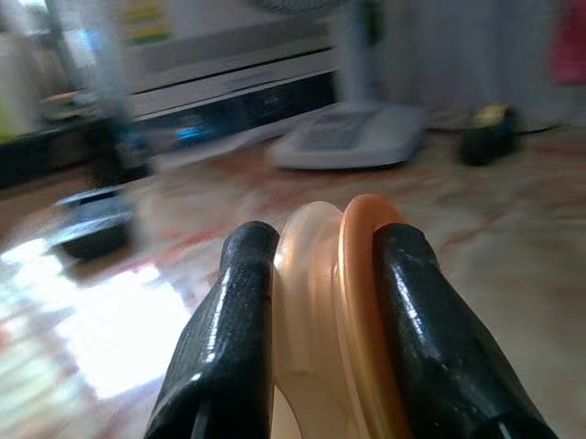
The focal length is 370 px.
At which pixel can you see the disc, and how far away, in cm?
(359, 274), 7.8 cm

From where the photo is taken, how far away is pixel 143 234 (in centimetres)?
48.4

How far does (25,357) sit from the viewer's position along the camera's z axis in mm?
308

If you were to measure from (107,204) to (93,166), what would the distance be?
1.394 ft

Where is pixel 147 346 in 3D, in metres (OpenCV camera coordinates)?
(-0.120, 0.103, 0.300)

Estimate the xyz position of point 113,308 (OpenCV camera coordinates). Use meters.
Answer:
(-0.173, 0.085, 0.351)

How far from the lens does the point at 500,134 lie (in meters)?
0.46

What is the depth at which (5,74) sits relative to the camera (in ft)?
2.71

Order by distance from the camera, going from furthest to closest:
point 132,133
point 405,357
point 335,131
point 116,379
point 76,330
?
1. point 132,133
2. point 335,131
3. point 76,330
4. point 116,379
5. point 405,357

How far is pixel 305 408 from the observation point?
0.08 meters

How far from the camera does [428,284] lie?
0.223ft

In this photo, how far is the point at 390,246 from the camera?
81 millimetres

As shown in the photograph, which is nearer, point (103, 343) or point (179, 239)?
point (103, 343)

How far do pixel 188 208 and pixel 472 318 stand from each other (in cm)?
51.0

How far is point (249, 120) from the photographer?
0.85 metres

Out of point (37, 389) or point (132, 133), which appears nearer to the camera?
point (37, 389)

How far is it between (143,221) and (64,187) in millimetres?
457

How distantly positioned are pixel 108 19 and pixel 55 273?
0.54 meters
